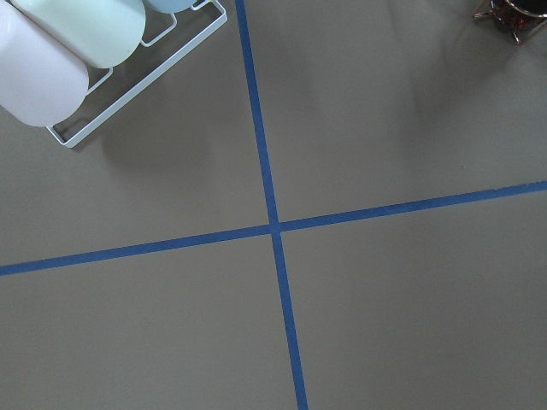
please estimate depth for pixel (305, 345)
0.40 metres.
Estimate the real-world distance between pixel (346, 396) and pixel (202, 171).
0.27 metres.
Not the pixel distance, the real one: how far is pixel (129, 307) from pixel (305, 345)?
0.18 metres.
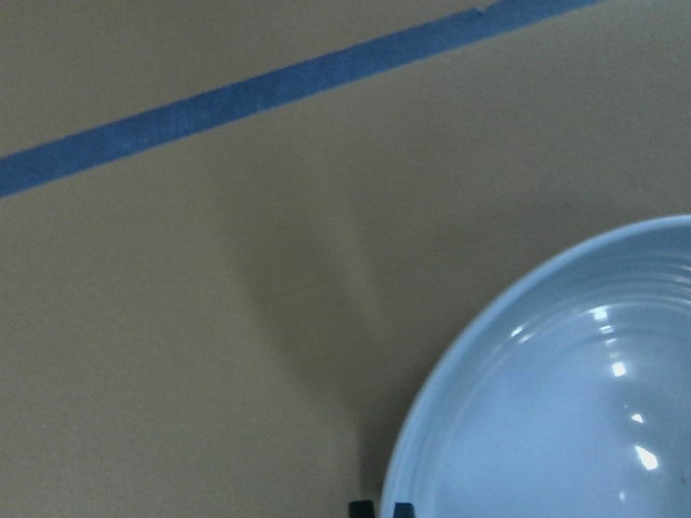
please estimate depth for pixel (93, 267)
0.14 metres.
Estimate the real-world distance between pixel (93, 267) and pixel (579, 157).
0.16 metres.
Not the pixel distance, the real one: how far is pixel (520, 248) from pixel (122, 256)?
0.12 metres.
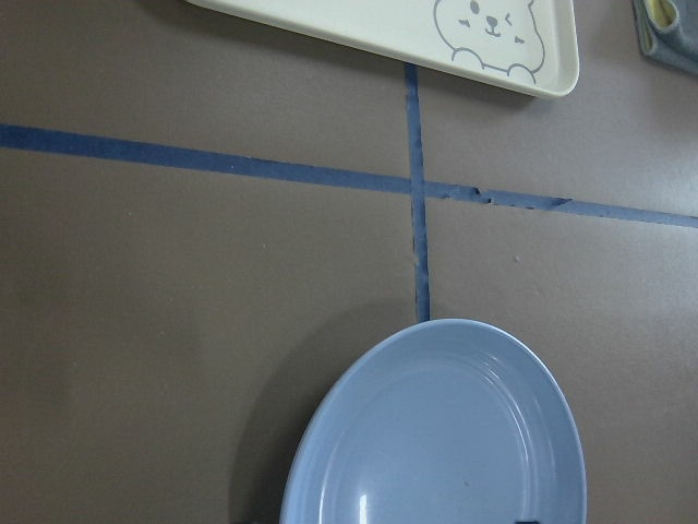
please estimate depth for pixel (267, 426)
0.25 metres.
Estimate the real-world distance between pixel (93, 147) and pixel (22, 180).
0.03 metres.
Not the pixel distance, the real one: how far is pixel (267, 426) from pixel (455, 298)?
0.14 metres.
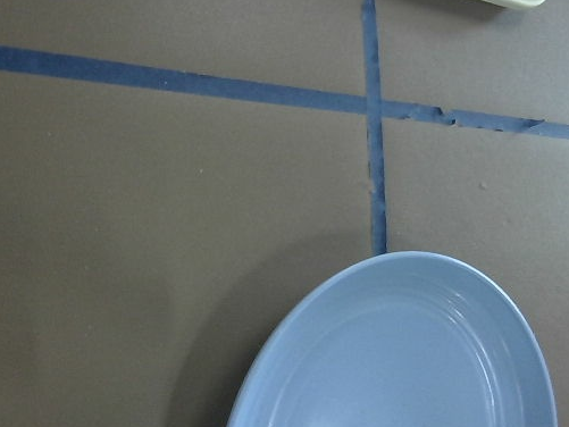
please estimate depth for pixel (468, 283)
0.28 metres.
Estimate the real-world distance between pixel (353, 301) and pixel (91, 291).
0.12 metres.
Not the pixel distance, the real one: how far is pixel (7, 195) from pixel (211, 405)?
0.12 metres.
